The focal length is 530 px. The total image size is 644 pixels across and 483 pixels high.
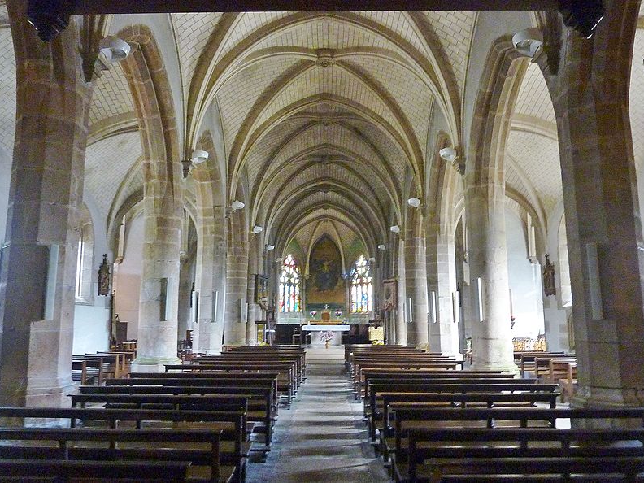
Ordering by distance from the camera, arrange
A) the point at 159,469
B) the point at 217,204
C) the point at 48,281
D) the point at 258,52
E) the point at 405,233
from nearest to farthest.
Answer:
the point at 159,469
the point at 48,281
the point at 258,52
the point at 217,204
the point at 405,233

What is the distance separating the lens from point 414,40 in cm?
1267

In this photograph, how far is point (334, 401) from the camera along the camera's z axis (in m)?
11.0

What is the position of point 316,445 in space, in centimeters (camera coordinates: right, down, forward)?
(-7, 268, 696)

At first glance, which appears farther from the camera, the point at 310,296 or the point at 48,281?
the point at 310,296

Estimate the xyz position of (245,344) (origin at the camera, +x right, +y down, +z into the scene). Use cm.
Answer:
(-304, 407, 2094)

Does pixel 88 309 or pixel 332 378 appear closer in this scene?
pixel 332 378

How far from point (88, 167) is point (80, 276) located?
4.18 metres

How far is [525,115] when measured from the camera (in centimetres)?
1449

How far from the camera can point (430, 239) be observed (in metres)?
16.6

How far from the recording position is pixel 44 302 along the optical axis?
243 inches

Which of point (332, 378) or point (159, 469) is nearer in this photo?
point (159, 469)

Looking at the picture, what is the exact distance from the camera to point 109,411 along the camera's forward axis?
13.2 ft

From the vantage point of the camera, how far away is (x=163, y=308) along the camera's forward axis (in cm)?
1081

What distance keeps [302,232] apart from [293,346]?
25080 mm

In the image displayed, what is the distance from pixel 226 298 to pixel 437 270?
818 cm

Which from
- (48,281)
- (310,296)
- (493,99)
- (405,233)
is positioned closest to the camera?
(48,281)

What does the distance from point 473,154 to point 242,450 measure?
346 inches

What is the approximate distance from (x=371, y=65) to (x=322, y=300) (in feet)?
94.1

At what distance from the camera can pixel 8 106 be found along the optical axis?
1239cm

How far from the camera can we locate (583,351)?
20.6 ft

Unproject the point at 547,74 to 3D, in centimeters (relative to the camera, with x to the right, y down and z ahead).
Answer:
(308, -228, 721)

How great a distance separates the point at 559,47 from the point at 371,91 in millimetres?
9901
